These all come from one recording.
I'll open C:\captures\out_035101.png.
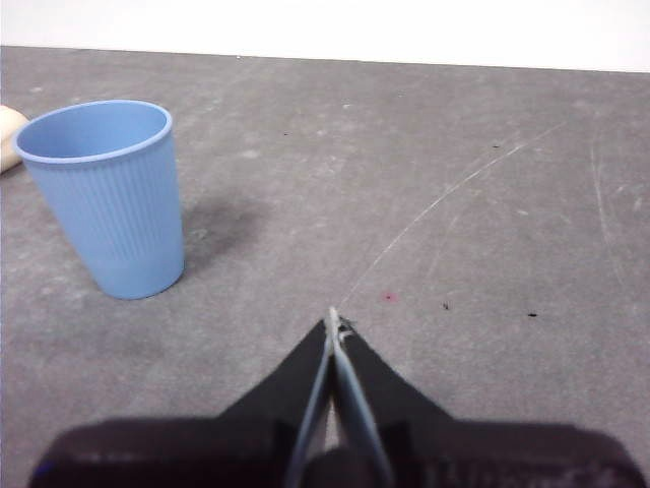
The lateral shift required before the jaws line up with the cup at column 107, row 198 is 11.8 centimeters to the left.
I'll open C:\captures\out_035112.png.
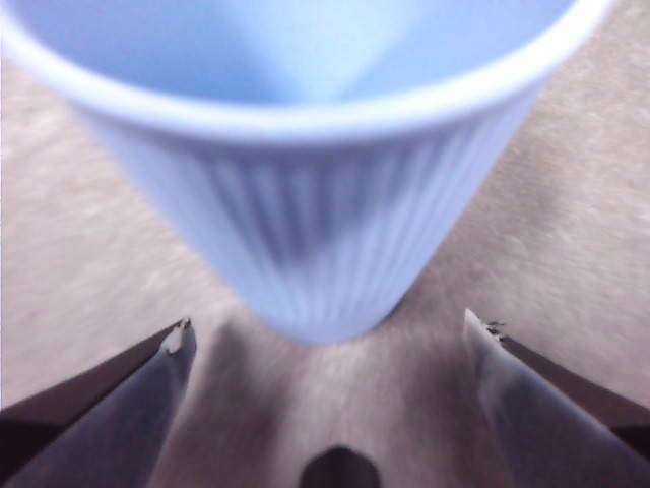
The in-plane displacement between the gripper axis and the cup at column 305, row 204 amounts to 0.3 centimeters to the left and 5.8 centimeters up.
